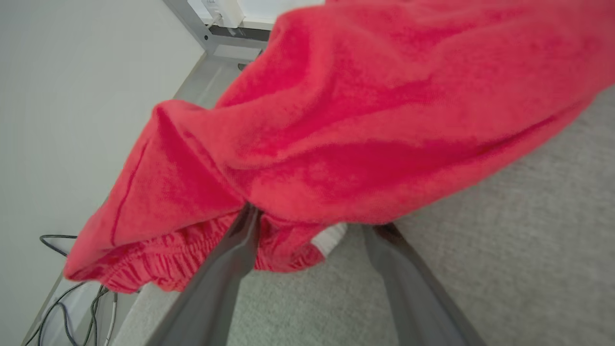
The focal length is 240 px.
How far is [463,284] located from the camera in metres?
0.06

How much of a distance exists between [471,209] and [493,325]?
0.03 meters

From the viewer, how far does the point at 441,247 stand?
0.07m

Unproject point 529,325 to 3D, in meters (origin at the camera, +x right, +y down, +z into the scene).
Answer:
(0.055, 0.039, 0.053)

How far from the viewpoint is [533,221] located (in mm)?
61

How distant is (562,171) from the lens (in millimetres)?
62

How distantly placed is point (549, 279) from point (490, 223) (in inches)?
0.71

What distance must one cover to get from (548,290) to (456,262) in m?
0.02

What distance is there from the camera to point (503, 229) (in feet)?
0.21

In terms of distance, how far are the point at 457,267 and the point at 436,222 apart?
0.044 feet

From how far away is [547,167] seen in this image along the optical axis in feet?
0.21

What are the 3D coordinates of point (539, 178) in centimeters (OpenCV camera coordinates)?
(6.7, 0.4, 6.4)

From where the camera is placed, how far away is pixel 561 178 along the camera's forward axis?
0.204 ft

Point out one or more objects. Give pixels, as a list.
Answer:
- garment [365, 120]

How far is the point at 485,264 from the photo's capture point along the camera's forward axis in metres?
0.06
